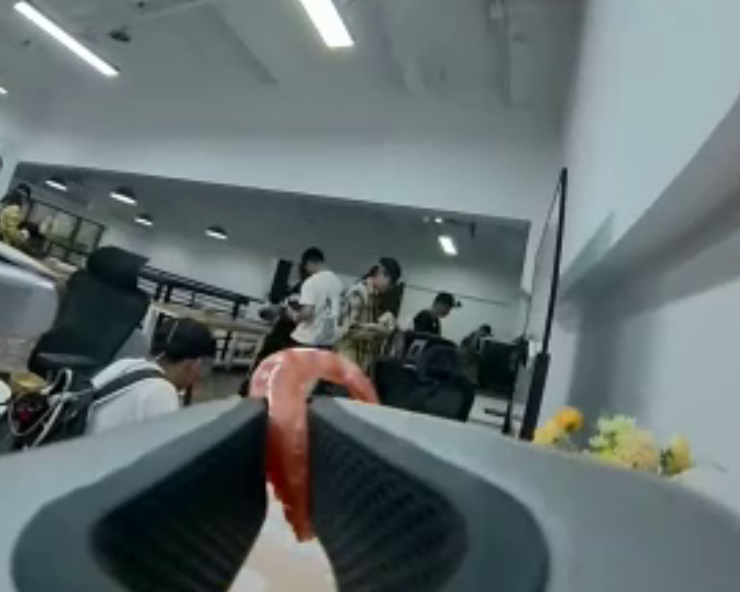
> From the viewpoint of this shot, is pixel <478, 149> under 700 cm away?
yes
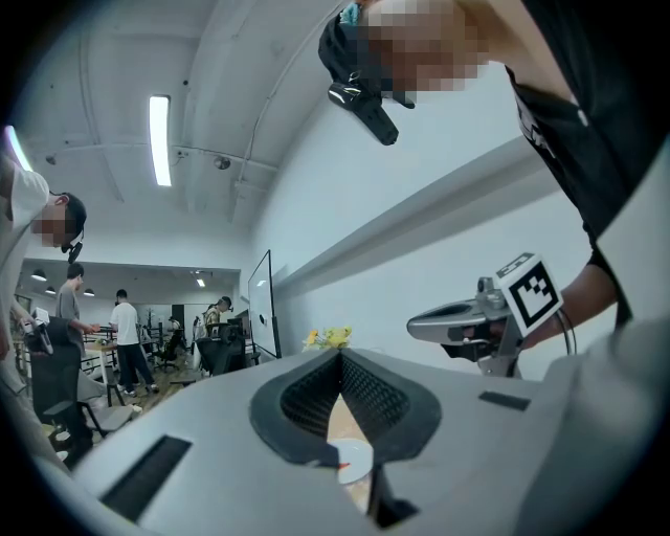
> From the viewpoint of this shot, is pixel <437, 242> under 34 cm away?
no
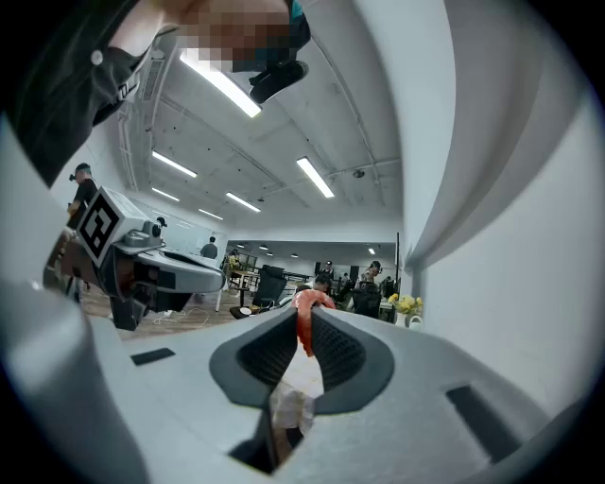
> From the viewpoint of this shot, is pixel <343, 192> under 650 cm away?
yes
